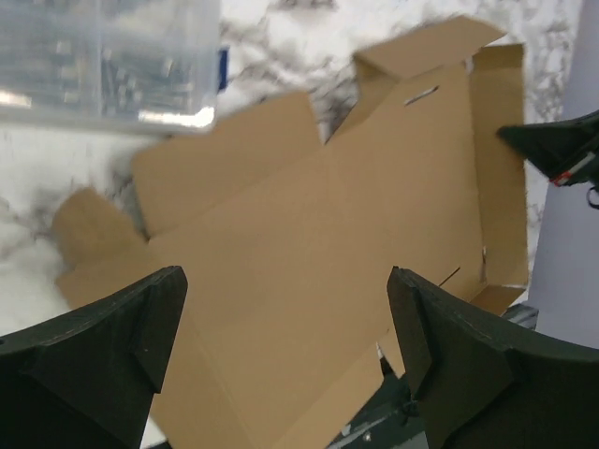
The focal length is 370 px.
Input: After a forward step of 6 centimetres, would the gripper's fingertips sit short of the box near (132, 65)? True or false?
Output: true
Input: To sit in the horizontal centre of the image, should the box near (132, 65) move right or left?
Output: right
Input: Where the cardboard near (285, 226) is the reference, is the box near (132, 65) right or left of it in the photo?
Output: left
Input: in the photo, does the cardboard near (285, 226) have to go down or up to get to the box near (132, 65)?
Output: up
